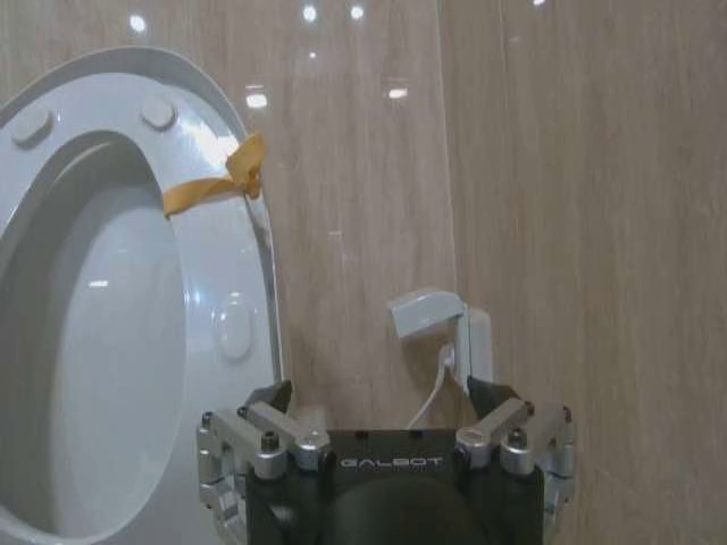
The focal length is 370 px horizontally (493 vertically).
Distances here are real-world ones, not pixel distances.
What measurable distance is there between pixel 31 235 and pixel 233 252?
0.22m

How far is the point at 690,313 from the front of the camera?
26.4cm

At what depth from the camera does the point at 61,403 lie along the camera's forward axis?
0.39 meters

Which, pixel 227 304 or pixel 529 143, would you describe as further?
pixel 529 143

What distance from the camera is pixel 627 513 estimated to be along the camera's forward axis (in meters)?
0.32

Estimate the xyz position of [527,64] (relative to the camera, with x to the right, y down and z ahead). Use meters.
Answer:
(0.197, -0.196, 0.447)

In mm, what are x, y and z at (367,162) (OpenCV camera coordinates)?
(0, -160, 688)

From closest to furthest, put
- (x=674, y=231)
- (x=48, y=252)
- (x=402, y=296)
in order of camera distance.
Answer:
(x=674, y=231), (x=48, y=252), (x=402, y=296)

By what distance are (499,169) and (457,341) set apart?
0.21 meters

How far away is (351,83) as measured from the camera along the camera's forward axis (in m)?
0.70

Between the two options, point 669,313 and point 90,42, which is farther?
point 90,42

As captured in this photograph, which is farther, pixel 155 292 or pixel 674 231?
pixel 155 292

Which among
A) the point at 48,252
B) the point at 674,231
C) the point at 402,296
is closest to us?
the point at 674,231

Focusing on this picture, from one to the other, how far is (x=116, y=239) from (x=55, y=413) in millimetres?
153

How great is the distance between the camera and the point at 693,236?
0.851 ft

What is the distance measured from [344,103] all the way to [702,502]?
0.64 metres

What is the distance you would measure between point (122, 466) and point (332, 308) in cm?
36.4

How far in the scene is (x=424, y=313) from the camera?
0.57 meters

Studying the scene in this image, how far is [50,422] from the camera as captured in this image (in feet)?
1.25

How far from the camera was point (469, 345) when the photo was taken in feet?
1.91

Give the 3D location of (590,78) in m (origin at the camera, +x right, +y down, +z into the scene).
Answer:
(0.214, -0.142, 0.349)

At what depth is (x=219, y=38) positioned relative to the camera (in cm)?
70.0

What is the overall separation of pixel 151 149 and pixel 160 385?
191 millimetres
